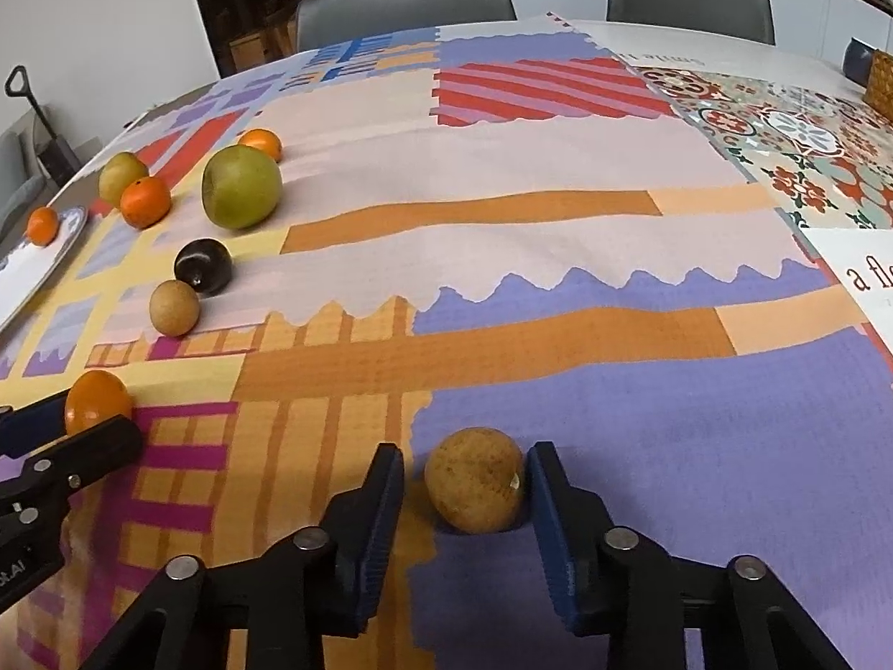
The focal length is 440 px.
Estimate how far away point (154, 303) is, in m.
0.166
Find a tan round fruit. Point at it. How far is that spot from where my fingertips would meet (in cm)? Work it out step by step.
Where the fingertips would meet: at (468, 459), depth ≈ 12.9 cm
Tan round fruit: at (474, 478), depth ≈ 10.5 cm
Forward = object depth - fingertip depth = 10.5 - 12.9 = -2.4 cm
Right of the fingertips ≈ 0.1 cm
Down from the fingertips ≈ -0.2 cm
Distance = √(forward² + right² + down²) = √((-2.4)² + 0.1² + (-0.2)²) = 2.4 cm
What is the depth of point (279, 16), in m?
1.043
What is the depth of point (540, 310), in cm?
16.7
